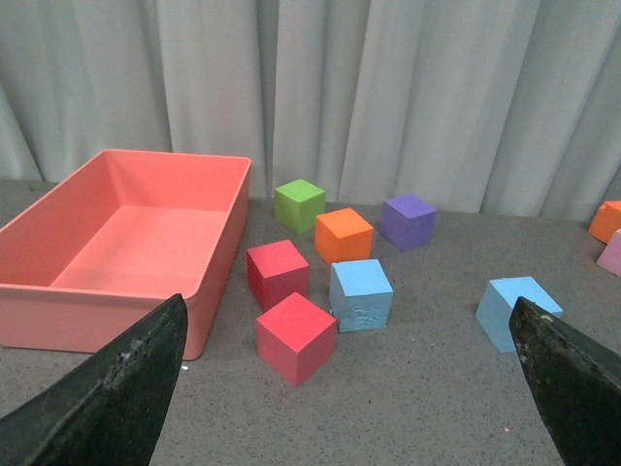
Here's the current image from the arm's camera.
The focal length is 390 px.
Can you tell how far the point at (214, 306) is from the camera?

Somewhere near 18.2 inches.

Please compare the point at (468, 53) and the point at (82, 149) and say which is nearer to the camera.

the point at (468, 53)

The point at (471, 162) vs the point at (411, 49), which is nearer the lens?

Closer: the point at (411, 49)

Is it more than 50 inches from the camera to the point at (143, 246)? Write 1 for yes and 0 for no.

0

